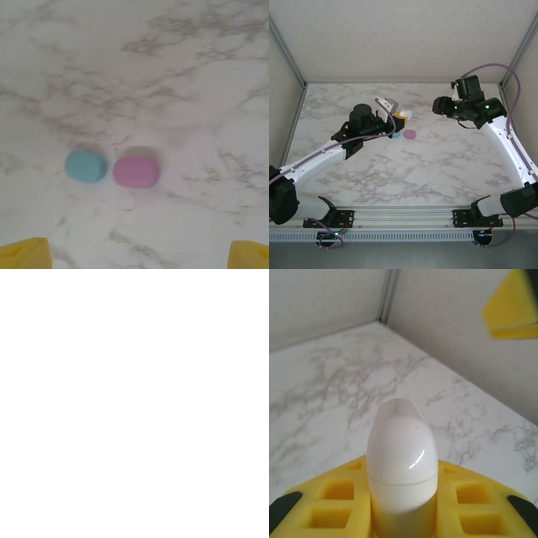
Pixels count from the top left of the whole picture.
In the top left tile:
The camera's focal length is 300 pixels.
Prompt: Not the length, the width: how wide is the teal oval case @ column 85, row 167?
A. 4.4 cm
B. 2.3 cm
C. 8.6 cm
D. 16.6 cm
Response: A

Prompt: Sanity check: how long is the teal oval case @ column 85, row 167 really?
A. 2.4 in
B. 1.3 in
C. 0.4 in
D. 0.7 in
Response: A

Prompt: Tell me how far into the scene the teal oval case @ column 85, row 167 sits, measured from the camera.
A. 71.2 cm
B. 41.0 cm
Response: B

